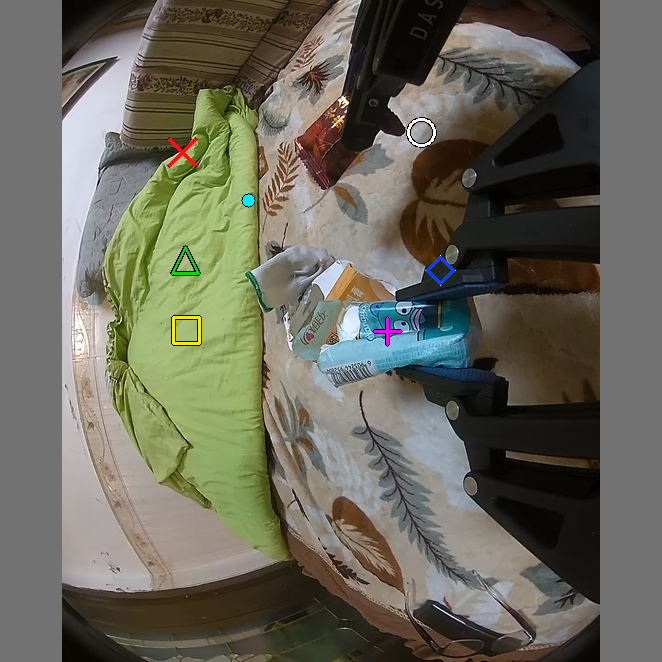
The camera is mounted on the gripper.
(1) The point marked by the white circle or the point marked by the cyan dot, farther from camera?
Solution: The point marked by the cyan dot sits farther back.
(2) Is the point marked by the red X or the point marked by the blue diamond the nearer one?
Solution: It's the point marked by the blue diamond.
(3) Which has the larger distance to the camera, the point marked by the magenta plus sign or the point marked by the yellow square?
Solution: The point marked by the yellow square is farther.
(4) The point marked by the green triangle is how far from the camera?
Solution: Looks like 0.500m.
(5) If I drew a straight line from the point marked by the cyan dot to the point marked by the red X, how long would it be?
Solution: About 0.382m.
